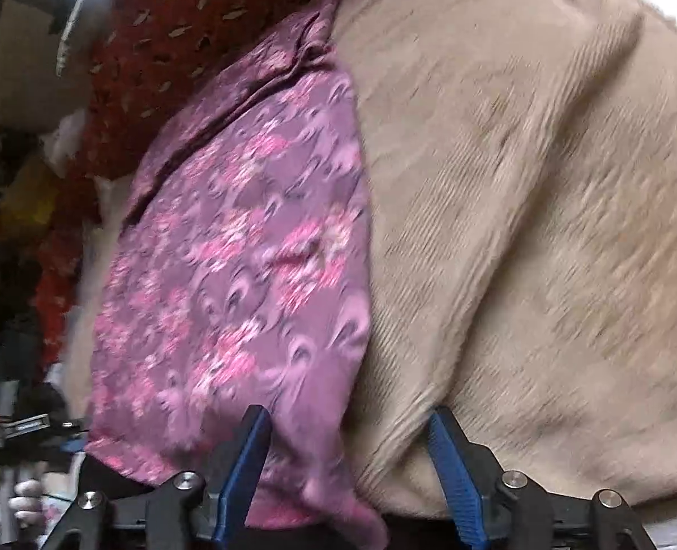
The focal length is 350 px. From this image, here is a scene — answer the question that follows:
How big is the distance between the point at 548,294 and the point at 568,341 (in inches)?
0.68

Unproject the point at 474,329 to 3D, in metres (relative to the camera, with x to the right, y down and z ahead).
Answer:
(0.047, 0.018, 0.112)

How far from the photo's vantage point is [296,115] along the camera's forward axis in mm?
238

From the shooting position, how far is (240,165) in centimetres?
26.3

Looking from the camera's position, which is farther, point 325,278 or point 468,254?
point 325,278

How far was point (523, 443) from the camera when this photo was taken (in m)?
0.09

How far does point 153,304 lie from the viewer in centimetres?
28.9

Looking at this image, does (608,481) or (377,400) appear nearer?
(608,481)

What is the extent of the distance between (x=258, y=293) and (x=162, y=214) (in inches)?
9.50

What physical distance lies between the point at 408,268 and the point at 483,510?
92 millimetres

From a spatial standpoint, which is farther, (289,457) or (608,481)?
(289,457)

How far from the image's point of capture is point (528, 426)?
0.307ft

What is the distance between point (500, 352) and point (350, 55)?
0.23 metres

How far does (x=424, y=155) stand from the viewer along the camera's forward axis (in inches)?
5.84

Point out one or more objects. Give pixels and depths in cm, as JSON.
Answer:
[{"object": "purple floral satin garment", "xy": [236, 274], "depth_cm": 20.6}]

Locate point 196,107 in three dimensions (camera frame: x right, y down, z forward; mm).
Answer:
(-197, -240, 421)

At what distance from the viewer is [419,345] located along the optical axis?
121 millimetres

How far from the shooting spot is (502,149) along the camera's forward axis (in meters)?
0.12
